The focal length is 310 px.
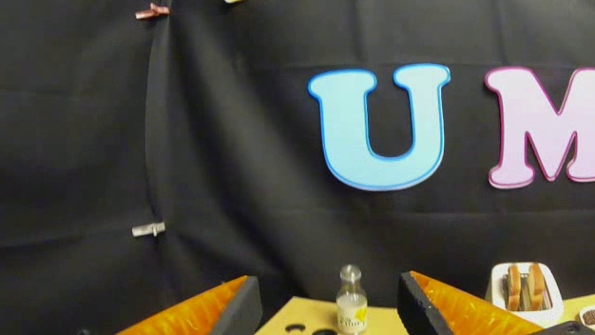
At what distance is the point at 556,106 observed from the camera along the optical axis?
1.582ft

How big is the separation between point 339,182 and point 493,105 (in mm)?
405

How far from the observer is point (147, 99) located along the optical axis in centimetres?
82.6

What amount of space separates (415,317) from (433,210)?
0.560 m

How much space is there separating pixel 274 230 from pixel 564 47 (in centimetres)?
88.7

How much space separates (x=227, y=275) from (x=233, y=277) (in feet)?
0.063

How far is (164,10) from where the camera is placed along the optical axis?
0.810 m

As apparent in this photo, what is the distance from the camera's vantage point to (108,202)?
0.686 m

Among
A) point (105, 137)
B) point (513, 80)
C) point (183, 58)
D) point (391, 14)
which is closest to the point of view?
point (513, 80)

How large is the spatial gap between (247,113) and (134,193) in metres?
0.411

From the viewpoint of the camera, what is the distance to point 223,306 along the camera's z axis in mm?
118

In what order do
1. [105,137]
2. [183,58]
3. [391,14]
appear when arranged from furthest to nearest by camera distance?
[183,58]
[105,137]
[391,14]

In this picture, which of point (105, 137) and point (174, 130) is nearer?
point (105, 137)

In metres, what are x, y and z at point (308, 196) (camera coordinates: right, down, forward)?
(0.025, 0.078, 0.718)

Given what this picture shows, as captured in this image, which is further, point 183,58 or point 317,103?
point 183,58

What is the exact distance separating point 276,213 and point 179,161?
348 mm

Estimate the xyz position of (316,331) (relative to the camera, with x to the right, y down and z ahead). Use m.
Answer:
(0.031, 0.406, 0.571)

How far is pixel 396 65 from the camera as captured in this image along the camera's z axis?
627mm

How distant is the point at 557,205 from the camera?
0.503m

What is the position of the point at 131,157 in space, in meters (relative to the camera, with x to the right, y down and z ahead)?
(-0.470, -0.025, 0.768)

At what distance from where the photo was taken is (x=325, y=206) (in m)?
0.704

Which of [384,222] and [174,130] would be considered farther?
[174,130]

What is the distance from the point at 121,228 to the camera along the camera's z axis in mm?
712
